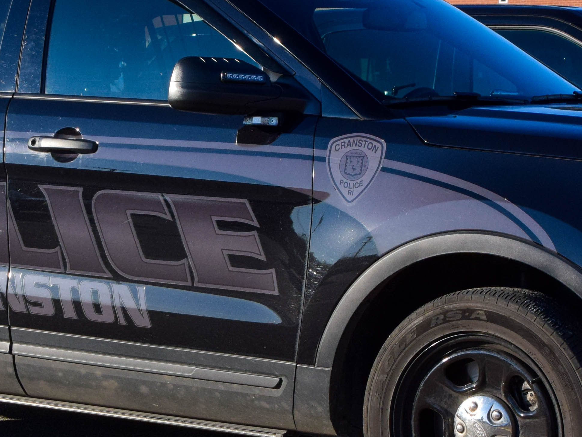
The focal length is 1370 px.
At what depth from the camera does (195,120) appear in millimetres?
4500

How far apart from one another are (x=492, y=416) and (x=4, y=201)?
1877mm

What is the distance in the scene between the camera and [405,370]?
4122 millimetres

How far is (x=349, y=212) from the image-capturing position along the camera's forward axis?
422cm

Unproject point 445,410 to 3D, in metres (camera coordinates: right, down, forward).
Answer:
(0.46, 0.57, 4.13)

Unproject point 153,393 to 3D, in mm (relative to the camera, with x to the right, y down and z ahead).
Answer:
(-457, 580, 4584)

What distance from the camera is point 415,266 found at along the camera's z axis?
420 cm

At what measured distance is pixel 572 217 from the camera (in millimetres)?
3905

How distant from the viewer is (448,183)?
4.08m

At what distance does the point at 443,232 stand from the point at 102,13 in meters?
1.59

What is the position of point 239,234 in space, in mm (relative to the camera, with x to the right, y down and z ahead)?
(-164, 50, 4379)

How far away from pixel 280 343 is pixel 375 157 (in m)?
0.66

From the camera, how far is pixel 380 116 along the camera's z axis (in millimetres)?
4277

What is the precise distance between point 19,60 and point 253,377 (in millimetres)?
1488

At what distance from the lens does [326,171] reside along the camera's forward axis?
4.27 m

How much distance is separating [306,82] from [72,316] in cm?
114

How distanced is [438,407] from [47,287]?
1.45m

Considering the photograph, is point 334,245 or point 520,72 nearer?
point 334,245

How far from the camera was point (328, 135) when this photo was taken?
429 centimetres

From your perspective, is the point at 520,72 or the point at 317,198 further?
the point at 520,72
